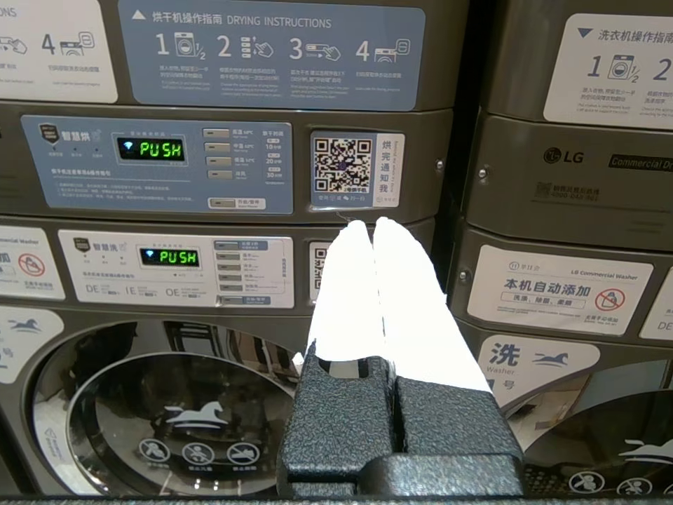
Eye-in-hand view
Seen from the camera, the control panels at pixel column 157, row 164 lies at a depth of 49.5 cm.
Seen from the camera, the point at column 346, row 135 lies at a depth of 48.8 cm.
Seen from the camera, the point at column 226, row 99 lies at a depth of 46.2 cm.
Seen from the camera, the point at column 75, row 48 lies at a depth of 43.6 cm.
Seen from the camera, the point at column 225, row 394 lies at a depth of 70.4 cm.
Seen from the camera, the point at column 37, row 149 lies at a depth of 48.8 cm.
